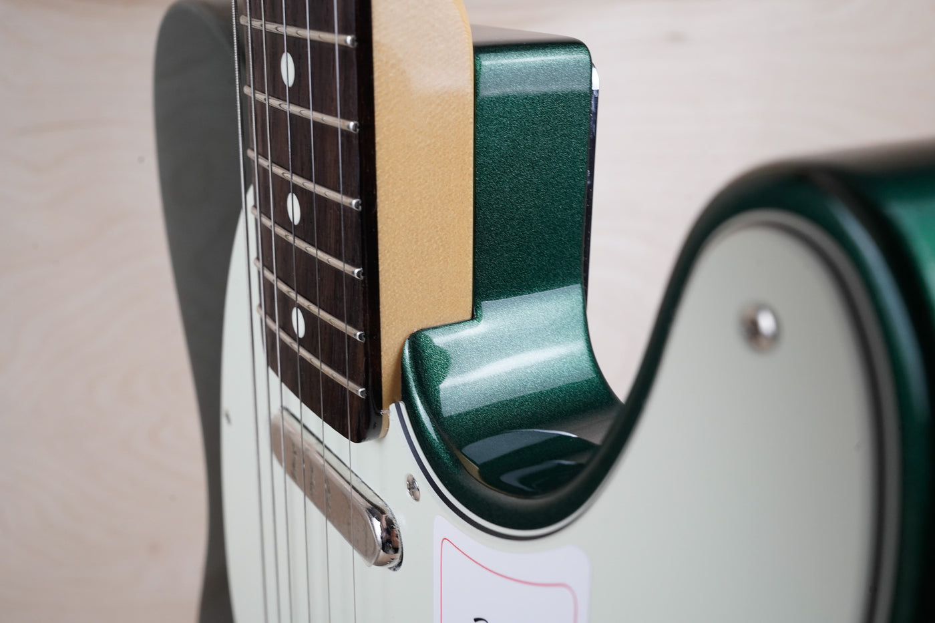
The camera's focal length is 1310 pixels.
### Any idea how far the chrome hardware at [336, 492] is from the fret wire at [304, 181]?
Around 6.5 cm

